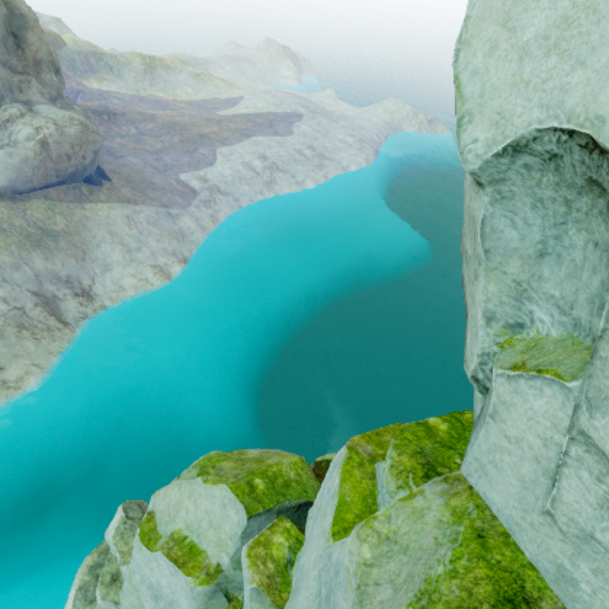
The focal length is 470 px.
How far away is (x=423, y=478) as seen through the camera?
5.51m

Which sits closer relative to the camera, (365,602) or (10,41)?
(365,602)

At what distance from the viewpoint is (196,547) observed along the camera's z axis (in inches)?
425

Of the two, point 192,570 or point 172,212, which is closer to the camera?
point 192,570

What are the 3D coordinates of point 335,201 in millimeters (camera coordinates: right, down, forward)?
(2931, -10581, 46277)

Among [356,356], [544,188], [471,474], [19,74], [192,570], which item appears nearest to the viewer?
[544,188]

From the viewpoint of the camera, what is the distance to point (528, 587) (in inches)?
149

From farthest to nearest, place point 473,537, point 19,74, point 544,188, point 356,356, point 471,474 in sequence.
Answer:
point 356,356, point 19,74, point 471,474, point 473,537, point 544,188

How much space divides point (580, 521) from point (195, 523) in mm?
9565

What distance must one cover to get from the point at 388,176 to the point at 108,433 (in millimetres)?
47023

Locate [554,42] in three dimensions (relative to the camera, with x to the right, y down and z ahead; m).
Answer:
(1.47, -1.56, 2.72)

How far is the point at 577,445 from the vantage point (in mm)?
3005

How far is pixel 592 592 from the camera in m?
3.42

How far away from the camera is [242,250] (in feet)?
122

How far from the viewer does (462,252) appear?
4.56 meters

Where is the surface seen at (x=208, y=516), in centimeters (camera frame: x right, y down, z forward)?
(-217, 463, 1067)

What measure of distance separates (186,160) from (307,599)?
40.9 m

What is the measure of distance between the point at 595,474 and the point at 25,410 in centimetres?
2515

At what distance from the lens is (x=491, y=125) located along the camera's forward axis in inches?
123

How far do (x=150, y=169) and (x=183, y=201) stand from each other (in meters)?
4.33

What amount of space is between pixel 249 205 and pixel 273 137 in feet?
39.5

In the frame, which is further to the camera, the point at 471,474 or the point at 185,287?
the point at 185,287

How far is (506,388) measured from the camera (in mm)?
3757
